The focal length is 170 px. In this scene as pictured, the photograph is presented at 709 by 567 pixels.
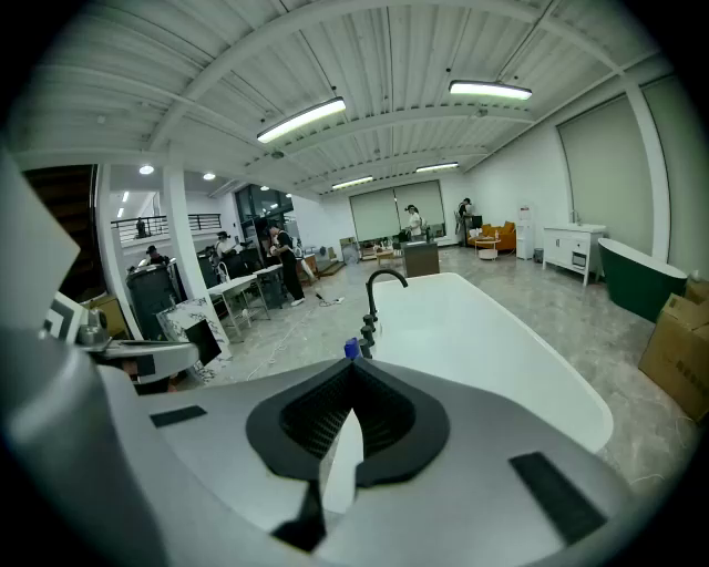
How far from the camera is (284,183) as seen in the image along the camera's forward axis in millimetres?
3863

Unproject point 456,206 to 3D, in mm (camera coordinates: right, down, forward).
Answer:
(3354, -2548, 4924)

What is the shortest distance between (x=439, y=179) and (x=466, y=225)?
5.853 ft

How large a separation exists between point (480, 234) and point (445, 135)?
3.173 m

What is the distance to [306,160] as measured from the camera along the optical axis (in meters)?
3.117

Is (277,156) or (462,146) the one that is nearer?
(277,156)

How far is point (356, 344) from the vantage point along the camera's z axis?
445mm

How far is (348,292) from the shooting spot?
10.188 feet

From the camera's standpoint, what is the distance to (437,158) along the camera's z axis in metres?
3.741

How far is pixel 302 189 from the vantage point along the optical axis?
180.83 inches

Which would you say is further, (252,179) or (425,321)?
(252,179)

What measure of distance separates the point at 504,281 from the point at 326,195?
17.913 feet

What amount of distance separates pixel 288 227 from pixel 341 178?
2.756 metres

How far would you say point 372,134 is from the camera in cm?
261.1

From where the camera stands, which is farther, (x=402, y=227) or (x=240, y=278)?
(x=402, y=227)

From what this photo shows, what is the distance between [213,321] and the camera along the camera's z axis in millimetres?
1448

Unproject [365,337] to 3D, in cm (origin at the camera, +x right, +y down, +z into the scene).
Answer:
(2.8, 22.4, 65.4)

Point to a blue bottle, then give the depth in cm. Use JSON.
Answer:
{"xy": [350, 348], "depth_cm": 43.5}
